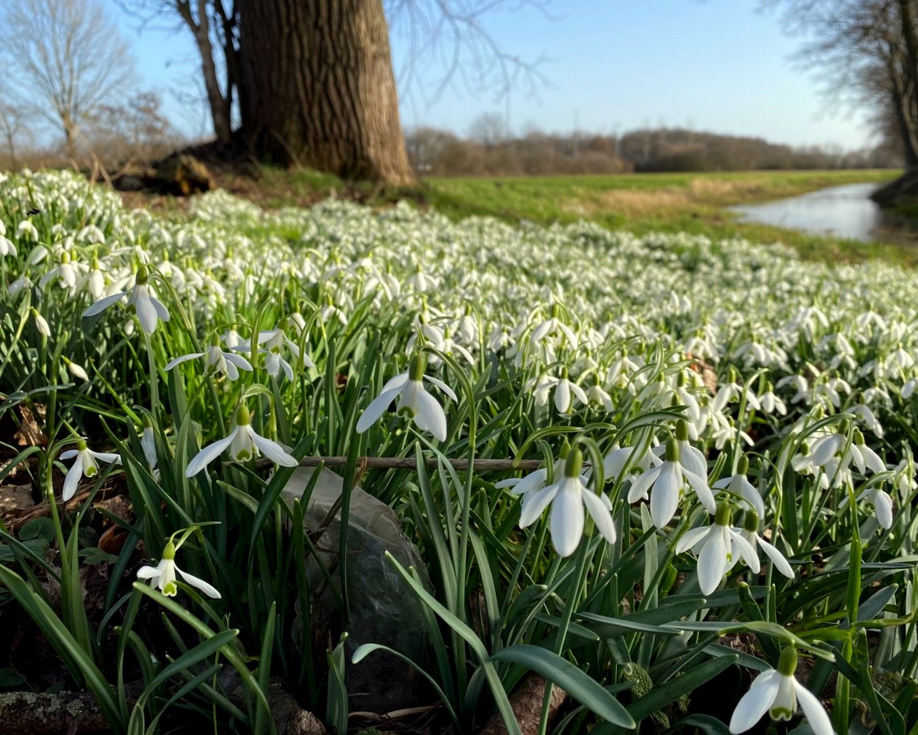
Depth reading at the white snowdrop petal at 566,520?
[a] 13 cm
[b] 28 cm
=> b
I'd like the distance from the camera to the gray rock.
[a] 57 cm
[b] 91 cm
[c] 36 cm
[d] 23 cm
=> c
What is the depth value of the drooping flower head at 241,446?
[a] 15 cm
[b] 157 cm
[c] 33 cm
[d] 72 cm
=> c
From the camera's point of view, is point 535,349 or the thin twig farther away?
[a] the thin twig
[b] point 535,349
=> b
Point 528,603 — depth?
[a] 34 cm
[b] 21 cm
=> a
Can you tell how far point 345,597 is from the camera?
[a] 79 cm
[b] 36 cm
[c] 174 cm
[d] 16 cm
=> b
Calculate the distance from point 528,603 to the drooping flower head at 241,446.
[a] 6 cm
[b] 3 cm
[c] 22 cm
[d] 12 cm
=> d
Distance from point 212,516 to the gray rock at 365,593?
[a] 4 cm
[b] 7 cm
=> b
